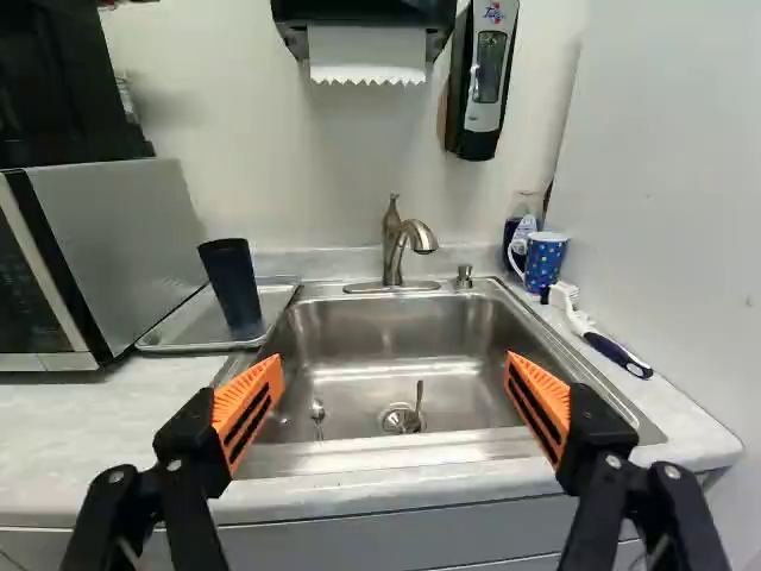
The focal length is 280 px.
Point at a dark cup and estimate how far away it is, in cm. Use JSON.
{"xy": [226, 258], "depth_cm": 52.0}
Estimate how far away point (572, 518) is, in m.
0.343
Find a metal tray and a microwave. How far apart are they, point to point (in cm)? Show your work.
Metal tray: at (194, 327), depth ~ 57.5 cm
Microwave: at (101, 237), depth ~ 42.3 cm
Difference in the image plane ~ 15.9 cm
Depth difference = 57.5 - 42.3 = 15.2 cm
Straight-line distance = sqrt(difference in the image plane**2 + depth difference**2) = sqrt(15.9**2 + 15.2**2) = 22.0 cm
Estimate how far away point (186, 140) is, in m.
0.663
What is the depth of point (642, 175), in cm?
46.8
